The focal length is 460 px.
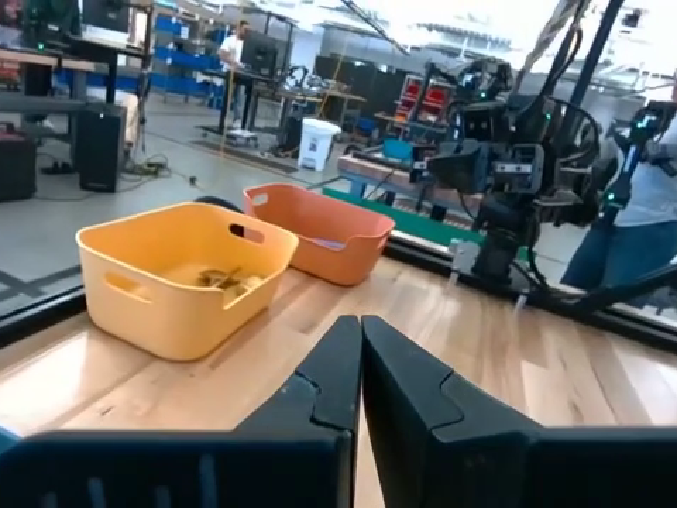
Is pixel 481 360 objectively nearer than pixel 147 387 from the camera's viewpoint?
No

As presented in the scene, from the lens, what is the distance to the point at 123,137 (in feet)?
11.43

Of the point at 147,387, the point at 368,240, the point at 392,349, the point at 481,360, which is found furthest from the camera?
the point at 368,240

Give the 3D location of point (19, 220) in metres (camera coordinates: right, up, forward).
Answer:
(-1.864, 0.193, 2.573)

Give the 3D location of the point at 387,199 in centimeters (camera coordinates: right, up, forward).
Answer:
(19.7, 22.2, 188.6)

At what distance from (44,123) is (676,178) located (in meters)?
4.20

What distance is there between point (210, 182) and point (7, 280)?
2.33 meters

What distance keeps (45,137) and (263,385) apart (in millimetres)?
3835

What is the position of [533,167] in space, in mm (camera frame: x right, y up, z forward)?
(230, 102, 549)

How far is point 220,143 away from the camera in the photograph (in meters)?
5.28

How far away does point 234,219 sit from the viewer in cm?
53.4

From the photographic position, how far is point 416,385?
0.231ft

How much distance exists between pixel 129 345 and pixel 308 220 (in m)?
0.41

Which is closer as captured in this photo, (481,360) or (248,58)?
(481,360)

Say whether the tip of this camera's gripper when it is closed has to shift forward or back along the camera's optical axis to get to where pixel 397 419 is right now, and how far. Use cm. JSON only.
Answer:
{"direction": "back", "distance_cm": 3.5}

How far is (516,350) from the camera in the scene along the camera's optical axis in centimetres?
56.5

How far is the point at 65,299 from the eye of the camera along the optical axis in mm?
393

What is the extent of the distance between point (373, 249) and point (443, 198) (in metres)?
1.27

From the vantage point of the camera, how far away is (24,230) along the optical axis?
2.48 metres

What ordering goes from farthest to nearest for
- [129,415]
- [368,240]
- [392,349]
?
[368,240] > [129,415] > [392,349]

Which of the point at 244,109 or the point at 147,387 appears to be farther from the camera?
the point at 244,109

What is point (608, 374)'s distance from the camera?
0.56 metres

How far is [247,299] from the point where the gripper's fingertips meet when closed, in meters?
0.33

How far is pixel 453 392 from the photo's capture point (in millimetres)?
68

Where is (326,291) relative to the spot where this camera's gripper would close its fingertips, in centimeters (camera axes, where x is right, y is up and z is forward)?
(-2.2, -2.8, 48.4)

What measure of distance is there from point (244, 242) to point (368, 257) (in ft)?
0.57

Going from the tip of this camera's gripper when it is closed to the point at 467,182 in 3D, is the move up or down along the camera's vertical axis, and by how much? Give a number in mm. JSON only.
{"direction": "up", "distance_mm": 108}
